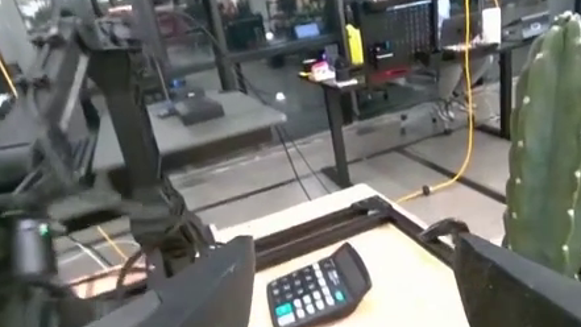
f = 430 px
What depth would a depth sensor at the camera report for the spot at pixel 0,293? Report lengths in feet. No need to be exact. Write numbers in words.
one foot
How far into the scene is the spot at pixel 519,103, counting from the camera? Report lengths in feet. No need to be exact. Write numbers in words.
one foot
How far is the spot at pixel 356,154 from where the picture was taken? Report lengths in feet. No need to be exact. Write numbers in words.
twelve feet
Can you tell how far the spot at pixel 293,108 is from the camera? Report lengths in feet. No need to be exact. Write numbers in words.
twelve feet
